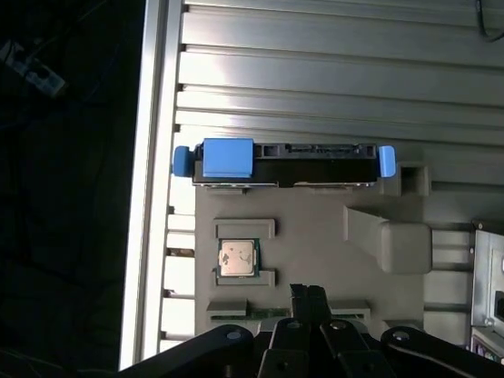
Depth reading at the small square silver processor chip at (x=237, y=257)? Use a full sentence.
The small square silver processor chip at (x=237, y=257) has a depth from the camera of 0.329 m.

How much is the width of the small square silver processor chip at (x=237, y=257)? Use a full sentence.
The small square silver processor chip at (x=237, y=257) is roughly 0.033 m across.

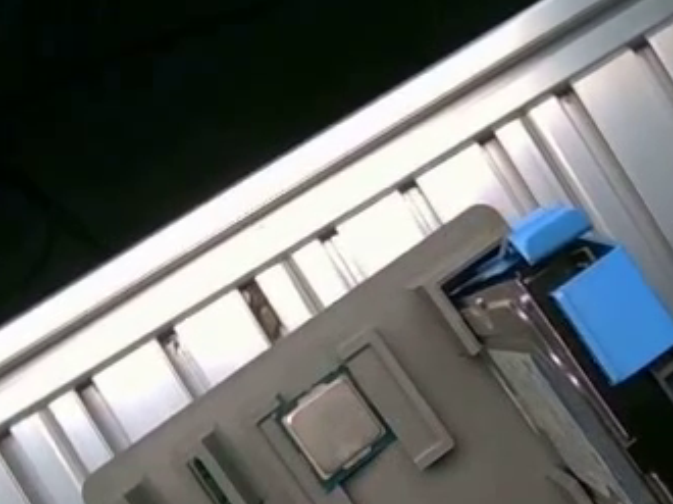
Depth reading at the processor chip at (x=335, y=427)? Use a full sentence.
The processor chip at (x=335, y=427) has a depth from the camera of 0.323 m.

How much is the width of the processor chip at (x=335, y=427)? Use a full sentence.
The processor chip at (x=335, y=427) is roughly 0.031 m across.

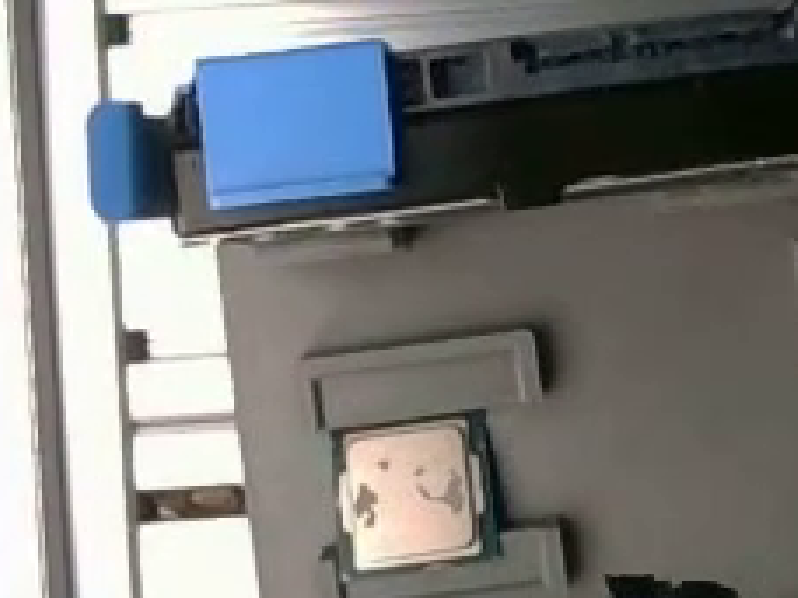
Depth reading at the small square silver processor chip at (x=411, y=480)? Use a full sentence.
The small square silver processor chip at (x=411, y=480) has a depth from the camera of 0.330 m.

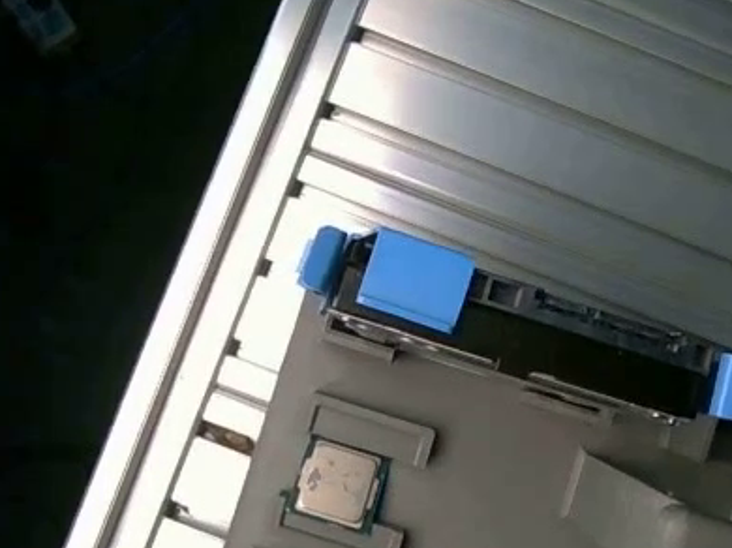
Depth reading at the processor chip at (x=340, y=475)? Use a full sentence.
The processor chip at (x=340, y=475) has a depth from the camera of 0.328 m.

